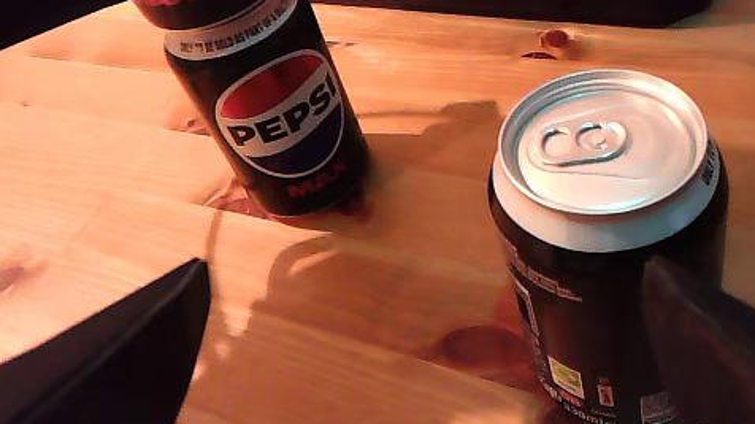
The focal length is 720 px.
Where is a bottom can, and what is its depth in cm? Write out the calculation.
Position in the image: (606, 180)
Endpoints: (505, 250), (722, 250)
Apparent size = 722 - 505 = 217 px
Physical size: about 5.7 cm
Distance from the camera = focal length * physical size / apparent size = 720 * 5.7 / 217 = 18.9 cm
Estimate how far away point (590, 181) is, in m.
0.18
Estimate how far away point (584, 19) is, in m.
0.41
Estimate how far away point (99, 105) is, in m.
0.47
